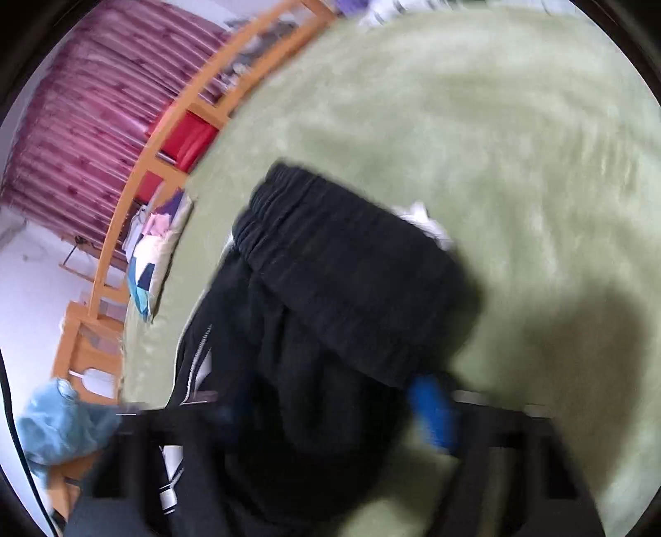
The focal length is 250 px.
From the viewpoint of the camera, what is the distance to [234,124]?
2.295 feet

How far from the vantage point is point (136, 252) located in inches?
21.30

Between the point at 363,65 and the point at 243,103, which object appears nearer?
the point at 363,65

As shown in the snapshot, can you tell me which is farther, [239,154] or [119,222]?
[119,222]

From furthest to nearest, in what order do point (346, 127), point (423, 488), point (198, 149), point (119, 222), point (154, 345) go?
point (198, 149) > point (119, 222) > point (154, 345) > point (346, 127) > point (423, 488)

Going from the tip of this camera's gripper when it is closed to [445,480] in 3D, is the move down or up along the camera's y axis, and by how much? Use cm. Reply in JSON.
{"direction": "down", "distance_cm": 5.1}

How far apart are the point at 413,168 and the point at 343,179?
6.6 cm

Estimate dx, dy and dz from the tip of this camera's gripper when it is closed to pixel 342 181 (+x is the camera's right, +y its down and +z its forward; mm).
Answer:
(5, -119, 72)

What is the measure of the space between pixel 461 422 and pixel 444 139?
0.169 metres

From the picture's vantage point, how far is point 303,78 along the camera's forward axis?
47.4 centimetres

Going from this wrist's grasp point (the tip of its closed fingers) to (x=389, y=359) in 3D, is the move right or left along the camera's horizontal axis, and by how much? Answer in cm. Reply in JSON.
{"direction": "right", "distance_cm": 1.8}

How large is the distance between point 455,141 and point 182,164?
1765 mm

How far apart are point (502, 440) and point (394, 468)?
0.063 meters

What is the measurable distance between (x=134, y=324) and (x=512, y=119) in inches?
46.71

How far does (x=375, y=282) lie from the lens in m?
0.095

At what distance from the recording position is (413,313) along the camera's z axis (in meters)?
0.089

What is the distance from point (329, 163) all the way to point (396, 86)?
0.398 ft

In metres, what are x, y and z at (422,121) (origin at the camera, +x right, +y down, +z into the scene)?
(0.069, -0.127, 0.165)

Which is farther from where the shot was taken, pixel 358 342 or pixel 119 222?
pixel 119 222

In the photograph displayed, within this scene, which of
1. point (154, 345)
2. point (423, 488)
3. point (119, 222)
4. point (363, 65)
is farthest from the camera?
point (119, 222)

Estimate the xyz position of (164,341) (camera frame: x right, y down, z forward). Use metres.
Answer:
(-0.329, 0.116, 0.399)

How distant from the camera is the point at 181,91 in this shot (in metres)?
1.357

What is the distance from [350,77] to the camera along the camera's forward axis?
297mm

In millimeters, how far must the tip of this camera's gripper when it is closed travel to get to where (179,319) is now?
348

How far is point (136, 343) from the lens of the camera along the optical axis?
648mm

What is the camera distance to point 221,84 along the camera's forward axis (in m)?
1.215

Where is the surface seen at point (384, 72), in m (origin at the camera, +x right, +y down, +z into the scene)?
(0.063, -0.266, 0.240)
